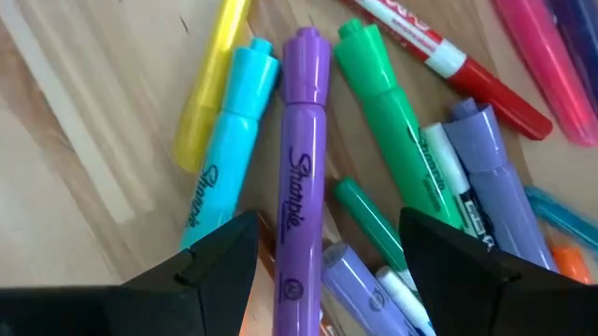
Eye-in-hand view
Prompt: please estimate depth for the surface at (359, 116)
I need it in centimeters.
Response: It's 12.3 cm away.

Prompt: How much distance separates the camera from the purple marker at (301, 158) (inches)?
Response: Approximately 4.2 in.

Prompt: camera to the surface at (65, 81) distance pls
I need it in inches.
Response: The surface at (65, 81) sits about 4.6 in away.

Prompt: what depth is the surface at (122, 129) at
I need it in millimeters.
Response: Its depth is about 121 mm.

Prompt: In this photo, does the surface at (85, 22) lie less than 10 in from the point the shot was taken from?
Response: yes

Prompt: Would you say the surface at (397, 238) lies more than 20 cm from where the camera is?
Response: no

